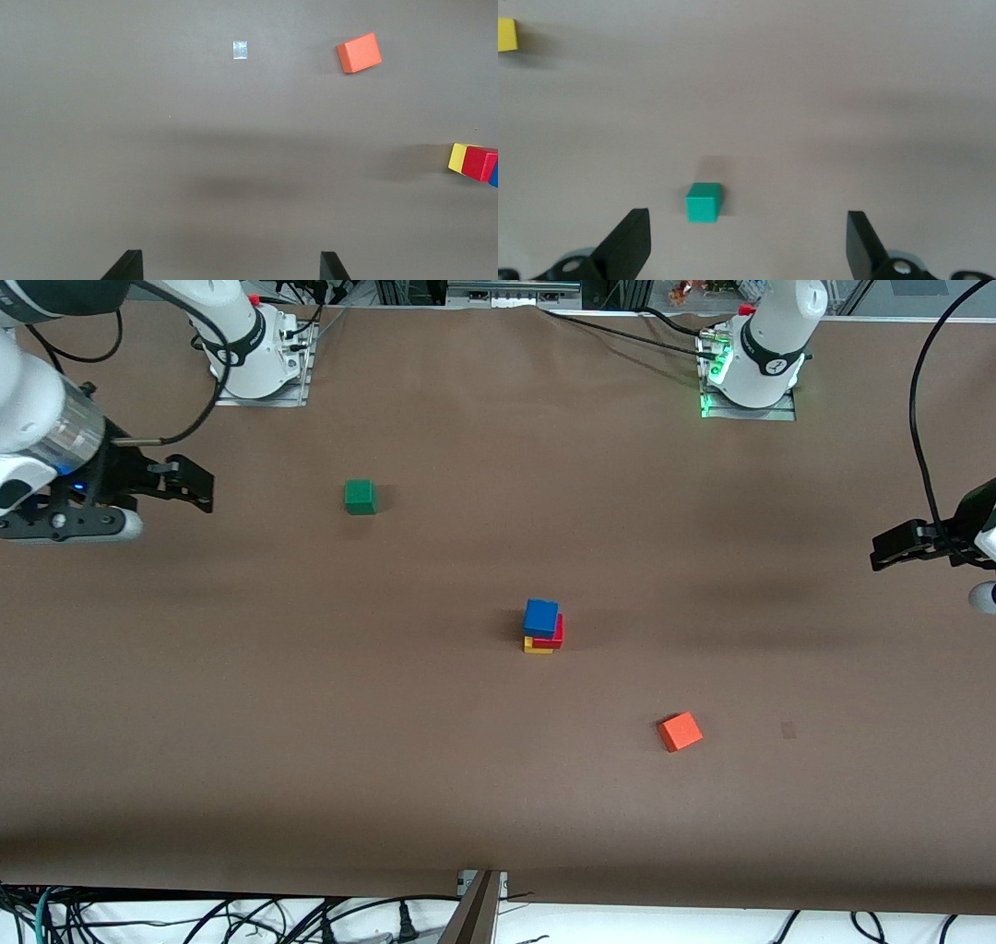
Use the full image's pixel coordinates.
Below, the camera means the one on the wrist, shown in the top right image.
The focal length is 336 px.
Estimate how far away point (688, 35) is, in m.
0.54
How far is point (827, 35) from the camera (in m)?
0.53
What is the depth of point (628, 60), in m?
0.55
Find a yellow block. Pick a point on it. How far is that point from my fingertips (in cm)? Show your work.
Where the fingertips would meet: at (752, 218), depth ≈ 16.4 cm
Yellow block: at (505, 34), depth ≈ 52.5 cm
Forward = object depth - fingertip depth = 52.5 - 16.4 = 36.1 cm
Right of the fingertips ≈ -41.6 cm
Down from the fingertips ≈ -16.0 cm
Distance = sqrt(forward^2 + right^2 + down^2) = sqrt(36.1^2 + (-41.6)^2 + (-16.0)^2) = 57.4 cm
